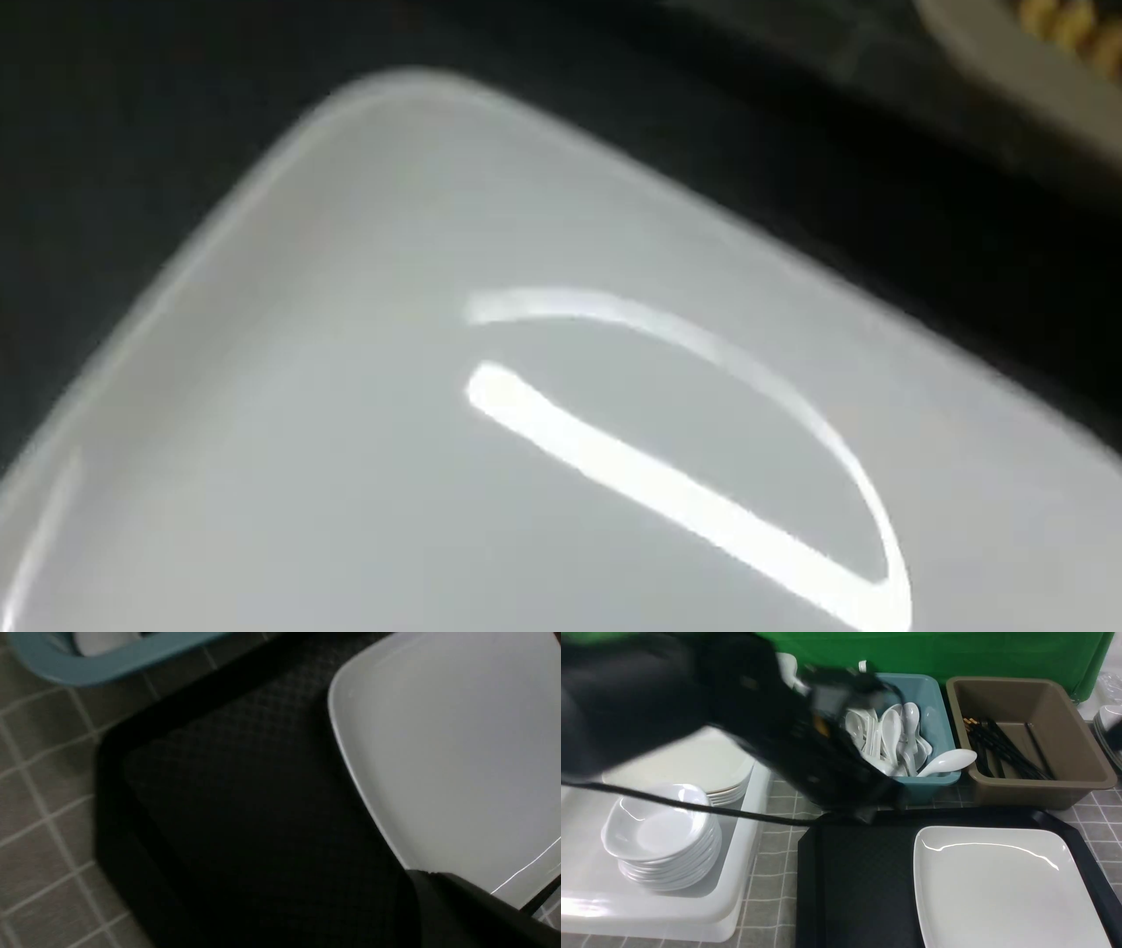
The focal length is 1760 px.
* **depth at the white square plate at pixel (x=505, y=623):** 40.2 cm
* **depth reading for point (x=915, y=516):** 41.6 cm
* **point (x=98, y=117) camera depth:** 42.2 cm
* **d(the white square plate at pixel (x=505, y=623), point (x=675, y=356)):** 7.6 cm
